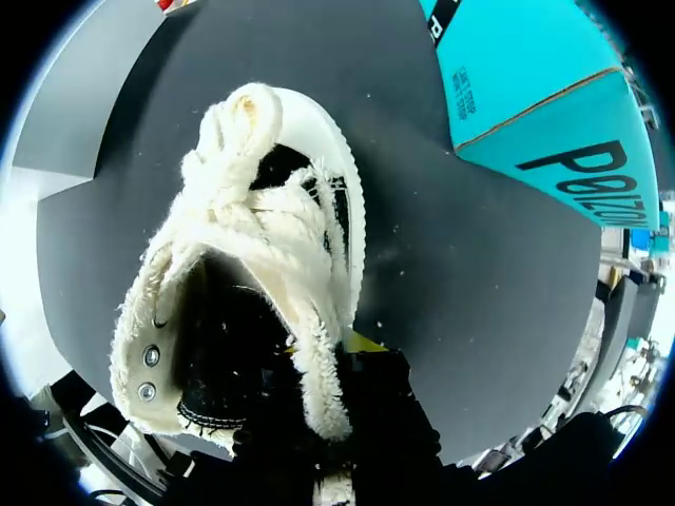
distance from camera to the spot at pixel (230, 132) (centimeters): 8.1
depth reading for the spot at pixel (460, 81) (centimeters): 11.7
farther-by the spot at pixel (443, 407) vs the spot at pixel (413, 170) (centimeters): 2.5
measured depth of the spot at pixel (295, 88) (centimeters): 13.9
